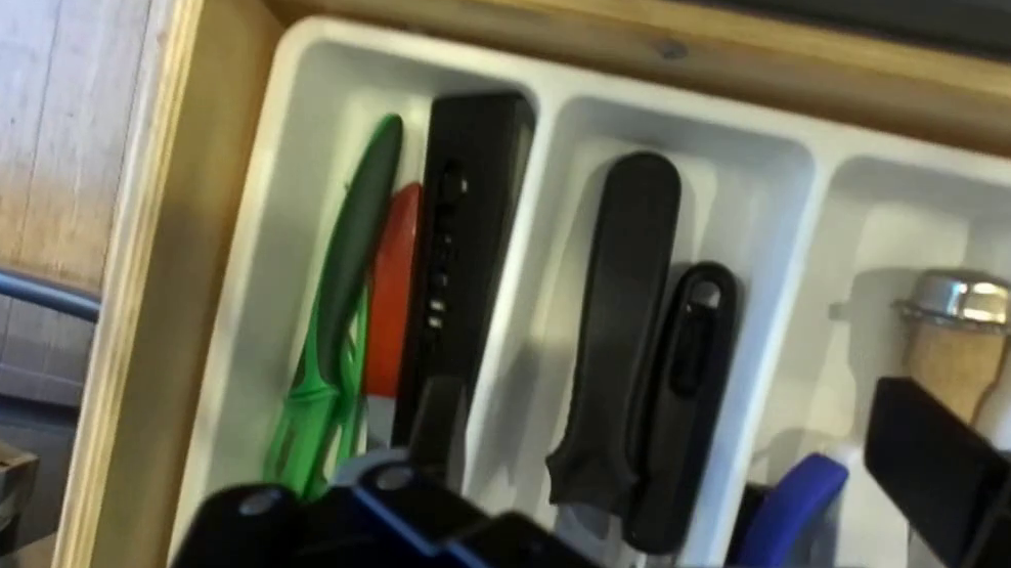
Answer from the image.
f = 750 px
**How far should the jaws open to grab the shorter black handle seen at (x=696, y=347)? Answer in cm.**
2.5 centimeters.

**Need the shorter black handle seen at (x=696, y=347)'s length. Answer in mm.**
110 millimeters.

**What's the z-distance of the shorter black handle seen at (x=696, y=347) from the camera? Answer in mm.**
278 millimeters.

